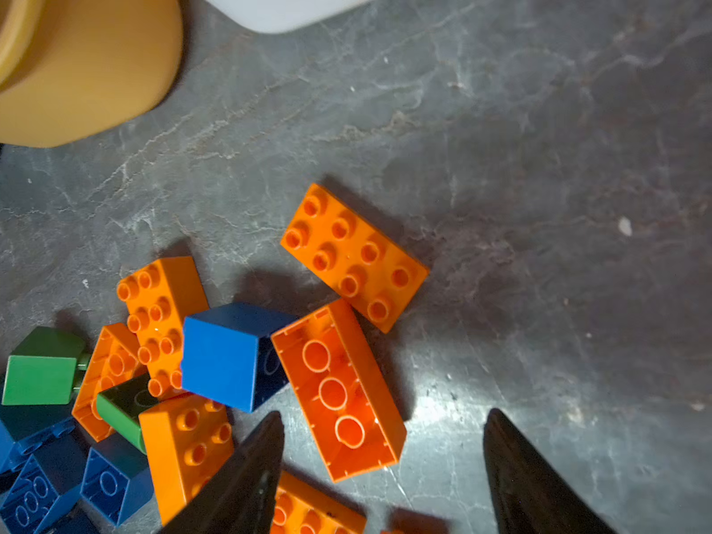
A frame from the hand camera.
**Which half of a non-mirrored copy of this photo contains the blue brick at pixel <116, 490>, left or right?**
left

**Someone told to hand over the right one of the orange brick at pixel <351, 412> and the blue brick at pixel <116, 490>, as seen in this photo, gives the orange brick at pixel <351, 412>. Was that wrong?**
no

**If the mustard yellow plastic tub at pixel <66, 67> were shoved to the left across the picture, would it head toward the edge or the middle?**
the edge

